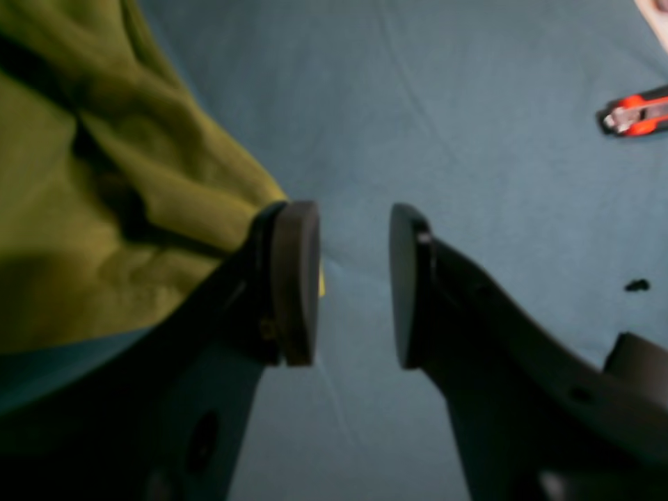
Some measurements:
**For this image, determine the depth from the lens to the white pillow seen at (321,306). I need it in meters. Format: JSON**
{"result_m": null}

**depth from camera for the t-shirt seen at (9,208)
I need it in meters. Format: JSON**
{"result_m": 0.16}

